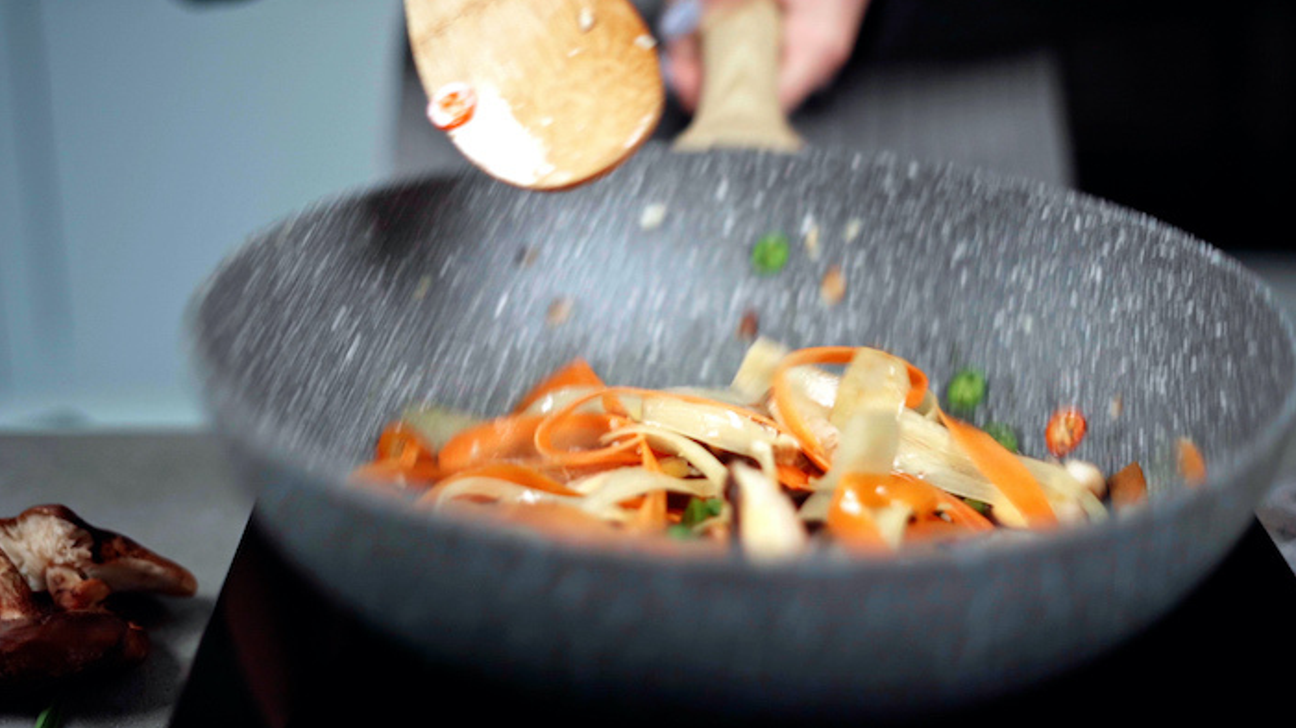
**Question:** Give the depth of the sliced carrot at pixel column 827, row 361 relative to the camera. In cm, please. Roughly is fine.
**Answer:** 44 centimetres

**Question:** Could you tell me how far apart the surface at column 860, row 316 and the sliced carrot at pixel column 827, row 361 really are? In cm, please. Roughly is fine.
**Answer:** 4 centimetres

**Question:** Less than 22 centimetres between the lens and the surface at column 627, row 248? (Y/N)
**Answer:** N

